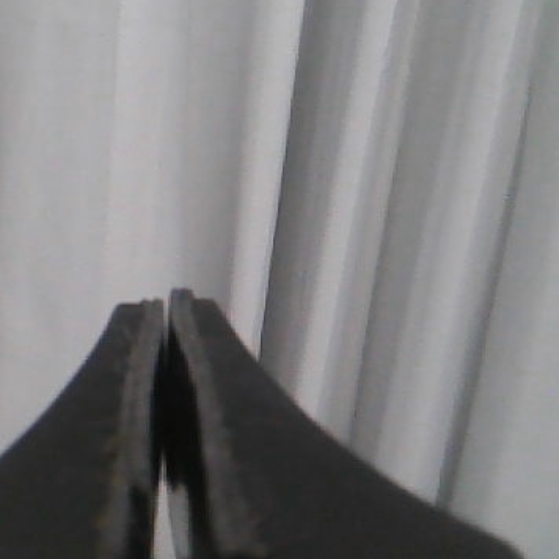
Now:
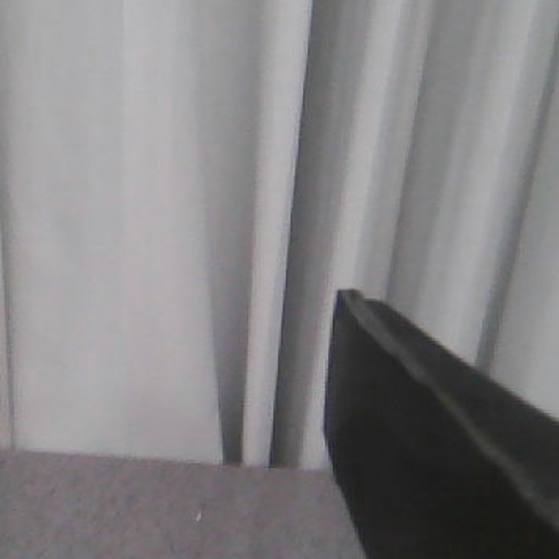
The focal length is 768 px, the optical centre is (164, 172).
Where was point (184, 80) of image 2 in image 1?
[169, 162]
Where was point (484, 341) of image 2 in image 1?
[455, 441]
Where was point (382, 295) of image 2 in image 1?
[355, 389]
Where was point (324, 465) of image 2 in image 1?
out of view
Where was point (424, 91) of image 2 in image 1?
[396, 187]
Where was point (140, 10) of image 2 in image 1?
[131, 93]
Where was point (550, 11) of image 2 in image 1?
[512, 117]
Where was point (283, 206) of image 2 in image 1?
[260, 291]
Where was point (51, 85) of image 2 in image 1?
[40, 162]
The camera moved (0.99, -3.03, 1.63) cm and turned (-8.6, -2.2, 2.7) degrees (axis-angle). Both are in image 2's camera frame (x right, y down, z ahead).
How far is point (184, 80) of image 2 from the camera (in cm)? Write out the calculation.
Same point in image 1: (169, 162)
Lens distortion: small
With the camera's turn undone = (169, 162) rotated by (8.6, 2.2, -2.7) degrees = (196, 45)
Parallax in y = 45 - 80 = -35 px
Pixels from centre = 45 - 172 = -127 px
Depth = (focal length × move down - pixels from centre × move ahead) / parallax = (768 × (-3.03) - (-127) × 1.63) / (-35) = (-2327.04 - (-207.01)) / (-35) = -2120.03 / (-35) = 60.6 cm
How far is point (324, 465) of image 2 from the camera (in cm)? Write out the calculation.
Same point in image 1: out of view, so can't triangulate
Depth ≈ 72.2 cm
